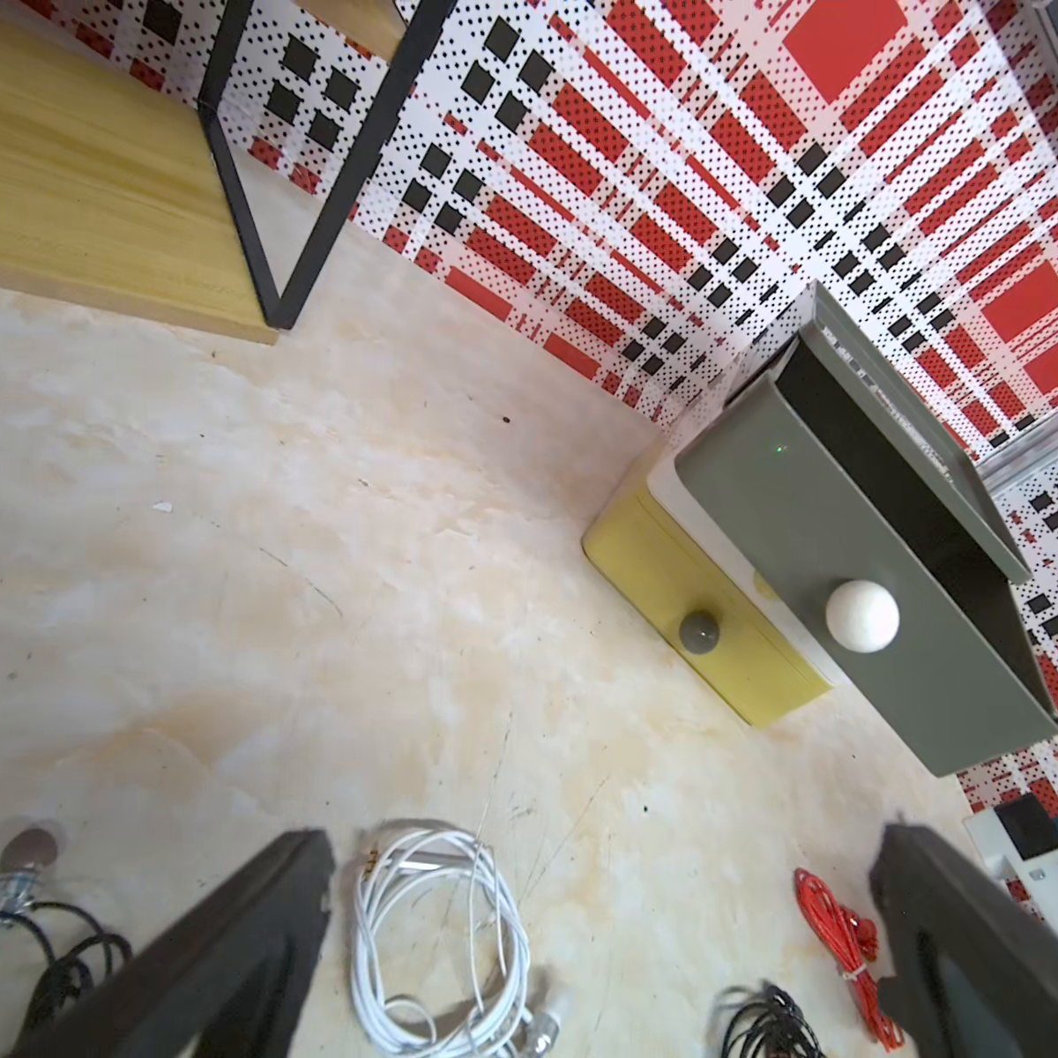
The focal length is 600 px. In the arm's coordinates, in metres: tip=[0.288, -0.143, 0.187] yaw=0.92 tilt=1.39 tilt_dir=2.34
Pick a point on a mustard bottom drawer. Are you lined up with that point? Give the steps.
Mustard bottom drawer: at (755, 668)
Where the gripper would land if it went straight down: (237, 1053)
Offset right in the image ≈ 0.253 m
Offset up in the image ≈ 0.228 m
Image right, in the arm's axes = (cos(yaw), sin(yaw)) = (cos(0.92), sin(0.92)) = (0.606, 0.796)
Image up, in the arm's axes = (-sin(yaw), cos(yaw)) = (-0.796, 0.606)
Move = offset right × image right + offset up × image up = 0.253 × (0.606, 0.796) + 0.228 × (-0.796, 0.606) = (-0.028, 0.340) m
Target = tip + move = (0.288, -0.143) + (-0.028, 0.340) = (0.260, 0.197) m
Length of the move = √((-0.028)² + 0.340²) = 0.341 m
Lined up (within 0.02 m)? 0.341 ≥ 0.02, so no
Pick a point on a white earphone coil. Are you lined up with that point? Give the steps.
White earphone coil: at (443, 927)
Where the gripper would land if it went straight down: (237, 1053)
Offset right in the image ≈ 0.062 m
Offset up in the image ≈ 0.045 m
Image right, in the arm's axes = (cos(yaw), sin(yaw)) = (cos(0.92), sin(0.92)) = (0.606, 0.796)
Image up, in the arm's axes = (-sin(yaw), cos(yaw)) = (-0.796, 0.606)
Move = offset right × image right + offset up × image up = 0.062 × (0.606, 0.796) + 0.045 × (-0.796, 0.606) = (0.002, 0.077) m
Target = tip + move = (0.288, -0.143) + (0.002, 0.077) = (0.290, -0.066) m
Length of the move = √(0.002² + 0.077²) = 0.077 m
Lined up (within 0.02 m)? 0.077 ≥ 0.02, so no
